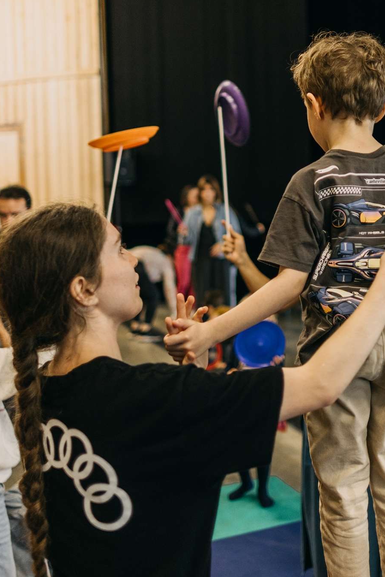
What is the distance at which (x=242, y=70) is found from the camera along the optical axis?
9956mm

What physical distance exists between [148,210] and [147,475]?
9.07 m

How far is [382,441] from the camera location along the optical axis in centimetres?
182

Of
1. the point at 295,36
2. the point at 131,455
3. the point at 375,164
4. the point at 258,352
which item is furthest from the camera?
the point at 295,36

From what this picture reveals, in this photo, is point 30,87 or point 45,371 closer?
point 45,371

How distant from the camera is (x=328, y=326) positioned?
5.80 feet

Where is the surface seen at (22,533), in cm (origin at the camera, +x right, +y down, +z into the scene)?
(-67, 97, 342)

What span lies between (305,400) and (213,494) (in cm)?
21

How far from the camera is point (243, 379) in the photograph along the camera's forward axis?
1256mm

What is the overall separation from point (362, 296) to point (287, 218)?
0.78 feet

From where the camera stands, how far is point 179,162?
10088 millimetres

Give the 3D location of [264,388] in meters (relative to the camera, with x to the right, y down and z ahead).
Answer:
(0.11, 0.15, 1.25)

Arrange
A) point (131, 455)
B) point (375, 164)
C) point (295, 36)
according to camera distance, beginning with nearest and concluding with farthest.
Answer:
point (131, 455) → point (375, 164) → point (295, 36)

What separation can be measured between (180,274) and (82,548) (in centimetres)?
782

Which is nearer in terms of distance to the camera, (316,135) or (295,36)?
(316,135)

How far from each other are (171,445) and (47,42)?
32.4 feet

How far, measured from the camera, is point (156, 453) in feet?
4.05

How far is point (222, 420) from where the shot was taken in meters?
1.23

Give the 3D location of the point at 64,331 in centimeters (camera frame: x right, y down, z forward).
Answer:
(-21, 7, 137)

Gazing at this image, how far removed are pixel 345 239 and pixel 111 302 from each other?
0.59 meters

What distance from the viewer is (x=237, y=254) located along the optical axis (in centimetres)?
256

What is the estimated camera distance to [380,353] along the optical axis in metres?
1.74

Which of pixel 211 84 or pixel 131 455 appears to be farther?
pixel 211 84
